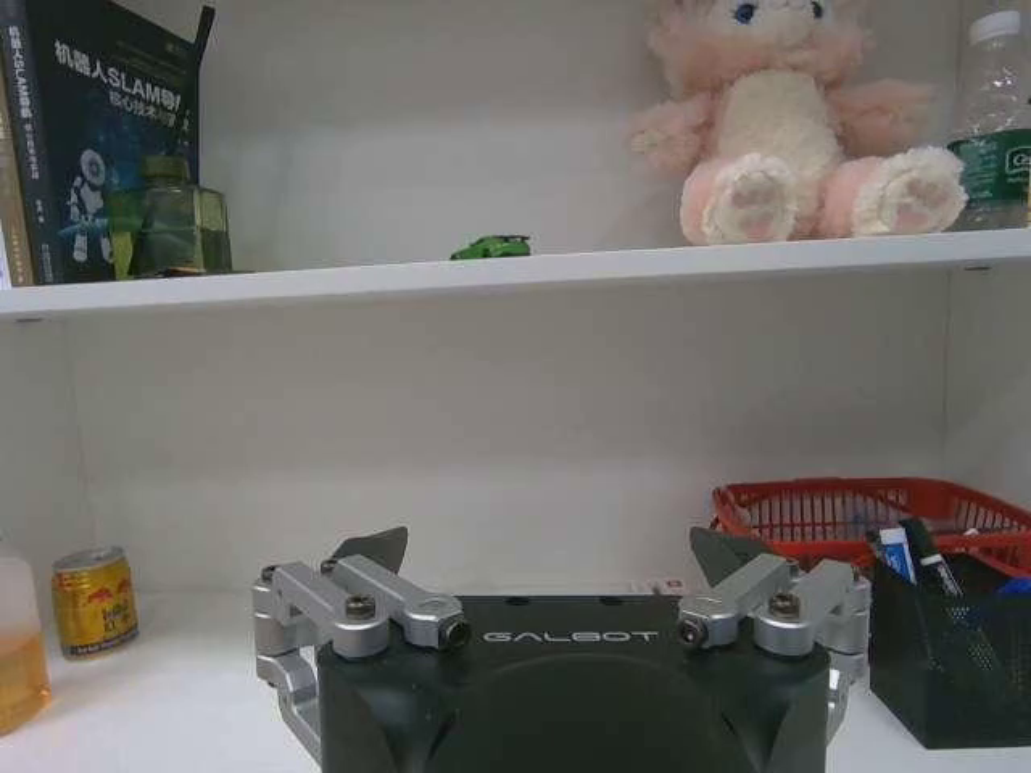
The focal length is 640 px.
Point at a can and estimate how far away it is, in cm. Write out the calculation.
Position in the image: (95, 598)
Edge pixels: (86, 551), (101, 652)
Apparent span = √((101 - 86)² + (652 - 551)²) = 102 px
Real span ≈ 9.6 cm
Distance from the camera = focal length × real span / apparent span = 640 × 9.6 / 102 = 60.2 cm
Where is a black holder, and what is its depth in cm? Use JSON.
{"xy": [951, 653], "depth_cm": 41.6}
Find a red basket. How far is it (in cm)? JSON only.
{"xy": [870, 504], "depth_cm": 65.7}
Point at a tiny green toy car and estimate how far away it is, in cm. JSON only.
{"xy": [492, 245], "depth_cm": 49.3}
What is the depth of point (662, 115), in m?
0.514
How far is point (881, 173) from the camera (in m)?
0.435
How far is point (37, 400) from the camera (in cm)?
66.9
